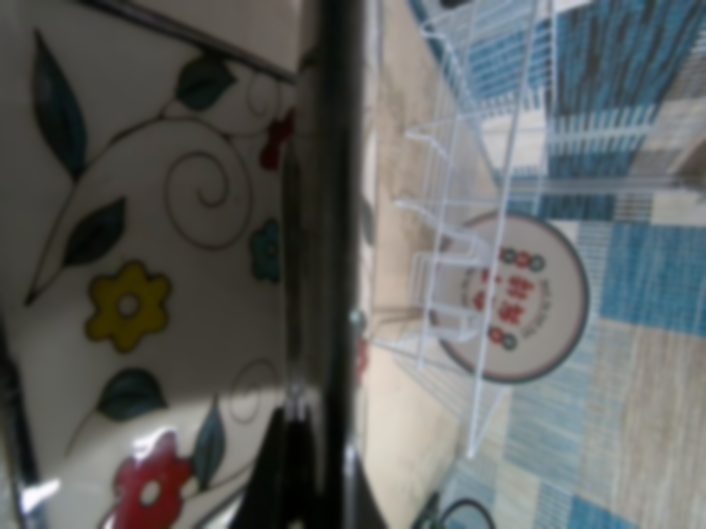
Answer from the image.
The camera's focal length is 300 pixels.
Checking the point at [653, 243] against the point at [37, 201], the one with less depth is the point at [37, 201].
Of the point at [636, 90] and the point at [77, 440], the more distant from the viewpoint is the point at [636, 90].
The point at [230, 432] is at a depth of 15.0 cm.
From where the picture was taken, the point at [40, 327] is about 8.3 cm away.
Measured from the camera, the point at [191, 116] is 11.7 cm away.
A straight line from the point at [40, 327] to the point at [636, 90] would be 71.5 cm long.
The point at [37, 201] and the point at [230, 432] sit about 12.8 cm from each other.
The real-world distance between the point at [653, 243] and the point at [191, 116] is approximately 98.3 cm.
